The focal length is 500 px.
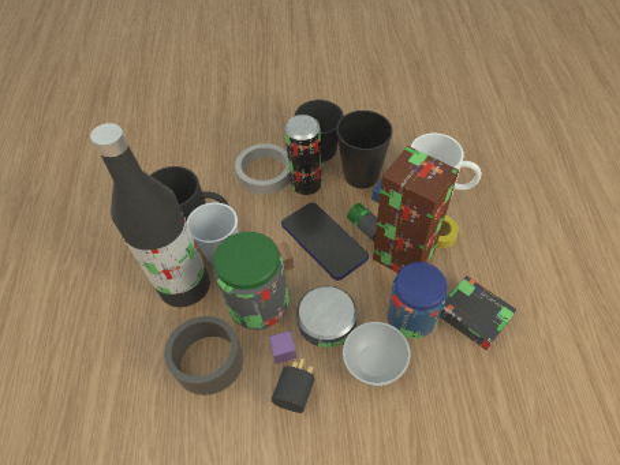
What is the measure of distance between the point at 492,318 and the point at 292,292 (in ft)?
0.96

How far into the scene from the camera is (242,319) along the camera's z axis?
2.294 feet

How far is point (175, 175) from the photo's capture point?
2.635 ft

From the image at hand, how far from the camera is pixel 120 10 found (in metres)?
1.20

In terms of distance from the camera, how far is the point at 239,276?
0.63 m

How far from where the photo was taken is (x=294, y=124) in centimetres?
77.4

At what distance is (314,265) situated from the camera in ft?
2.57

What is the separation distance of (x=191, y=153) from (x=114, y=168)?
0.39m

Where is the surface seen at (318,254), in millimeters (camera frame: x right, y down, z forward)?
(14, 35, 786)

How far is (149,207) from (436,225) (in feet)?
1.20

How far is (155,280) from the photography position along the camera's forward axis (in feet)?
2.28

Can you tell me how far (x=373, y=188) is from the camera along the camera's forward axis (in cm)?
83.5

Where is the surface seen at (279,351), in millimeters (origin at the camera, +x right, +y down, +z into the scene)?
(-41, 159, 671)

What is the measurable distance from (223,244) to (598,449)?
21.75 inches

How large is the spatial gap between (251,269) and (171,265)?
10.9cm

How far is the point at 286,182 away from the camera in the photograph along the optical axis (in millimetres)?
873

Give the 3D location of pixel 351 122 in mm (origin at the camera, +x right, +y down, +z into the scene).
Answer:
(69, -180, 839)
